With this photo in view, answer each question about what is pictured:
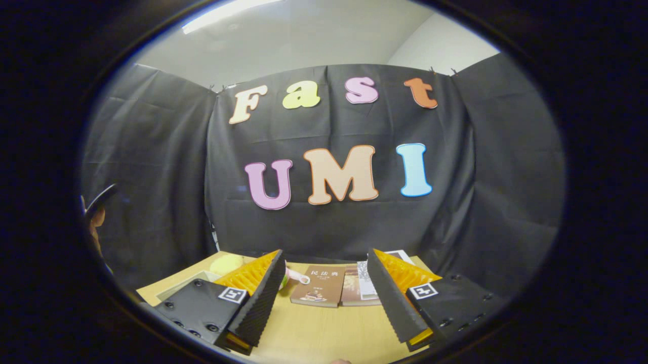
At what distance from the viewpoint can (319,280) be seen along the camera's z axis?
55.9 cm

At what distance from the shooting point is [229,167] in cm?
96.5

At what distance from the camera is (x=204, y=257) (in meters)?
0.849

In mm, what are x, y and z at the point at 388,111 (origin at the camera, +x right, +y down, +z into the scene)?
(355, -522, 845)

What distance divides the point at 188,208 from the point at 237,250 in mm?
482

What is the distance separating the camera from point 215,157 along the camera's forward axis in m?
0.969

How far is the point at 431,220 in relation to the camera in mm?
764

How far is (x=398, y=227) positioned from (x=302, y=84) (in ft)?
3.940

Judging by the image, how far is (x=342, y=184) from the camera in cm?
86.9

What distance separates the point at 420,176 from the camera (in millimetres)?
803

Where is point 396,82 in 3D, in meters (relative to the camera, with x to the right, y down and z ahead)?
(0.468, -0.836, 0.838)

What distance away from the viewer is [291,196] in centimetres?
91.0

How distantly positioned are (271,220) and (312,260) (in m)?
0.362

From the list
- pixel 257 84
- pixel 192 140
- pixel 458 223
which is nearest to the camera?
pixel 458 223

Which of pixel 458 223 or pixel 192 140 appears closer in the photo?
pixel 458 223

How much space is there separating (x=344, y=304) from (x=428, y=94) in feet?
4.587

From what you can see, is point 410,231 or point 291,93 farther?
point 291,93

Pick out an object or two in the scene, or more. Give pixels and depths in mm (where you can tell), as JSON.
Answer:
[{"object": "brown book", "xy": [319, 286], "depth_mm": 512}, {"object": "wooden table", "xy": [319, 333]}]
